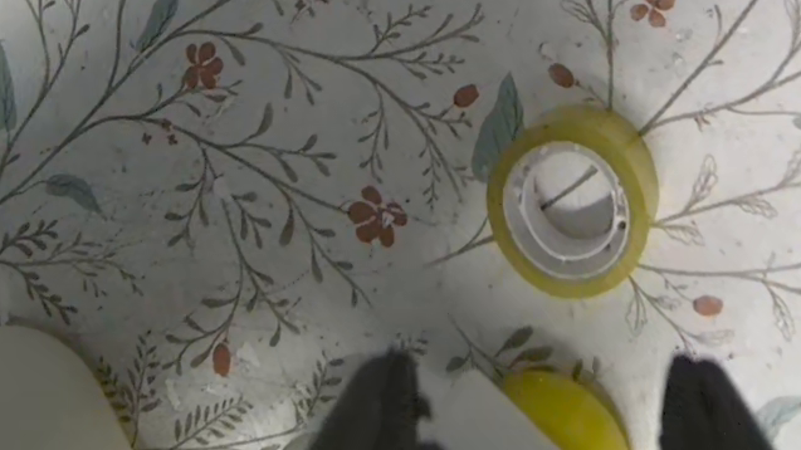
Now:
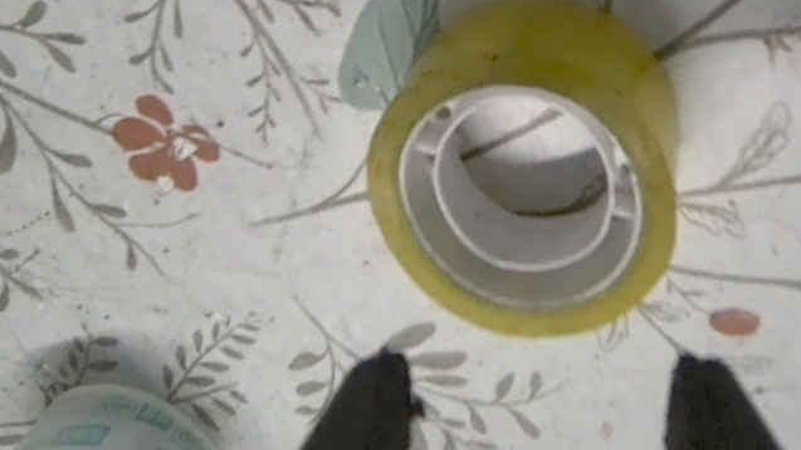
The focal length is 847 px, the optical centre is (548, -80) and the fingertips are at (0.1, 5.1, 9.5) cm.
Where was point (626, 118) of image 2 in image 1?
[617, 158]
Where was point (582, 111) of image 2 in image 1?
[605, 167]
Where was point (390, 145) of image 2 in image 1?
[498, 190]
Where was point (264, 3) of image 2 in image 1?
[432, 123]
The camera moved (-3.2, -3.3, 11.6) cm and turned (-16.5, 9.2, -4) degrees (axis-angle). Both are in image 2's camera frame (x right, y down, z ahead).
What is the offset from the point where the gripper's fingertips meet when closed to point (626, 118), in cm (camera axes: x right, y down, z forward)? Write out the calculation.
In image 1: (617, 158)
Lens distortion: small
Without the rotation = (617, 158) rotated by (16.5, -9.2, 4) degrees = (472, -93)
Disparity in y = -93 - 118 = -211 px
Pixels from centre = -93 - (-80) = -13 px
Depth = (focal length * move down - pixels from centre * move ahead) / disparity = (847 * (-3.3) - (-13) * 11.6) / (-211) = (-2795.1 - (-150.8)) / (-211) = -2644.3 / (-211) = 12.5 cm
Right of the camera = (x - centre x) * depth / focal length = (626 - 548) * 12.5 / 847 = 1.2 cm
Down from the camera = (y - centre y) * depth / focal length = (118 - (-80)) * 12.5 / 847 = 2.9 cm
From the fingertips = (right, down, depth) - fingertips = (1.2, 2.9, 12.5) - (0.1, 5.1, 9.5) = (1.1, -2.2, 3.0) cm
Between the fingers? no
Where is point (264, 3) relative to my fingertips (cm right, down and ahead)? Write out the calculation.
In image 1: (432, 123)
Lens distortion: small, but non-square pixels can throw off triangulation
Depth by eye ~ 14.0 cm
Right of the camera = (x - centre x) * depth / focal length = (264 - 548) * 14.0 / 847 = -4.7 cm
Down from the camera = (y - centre y) * depth / focal length = (3 - (-80)) * 14.0 / 847 = 1.4 cm
From the fingertips = (right, down, depth) - fingertips = (-4.7, 1.4, 14.0) - (0.1, 5.1, 9.5) = (-4.8, -3.7, 4.5) cm
Between the fingers? no
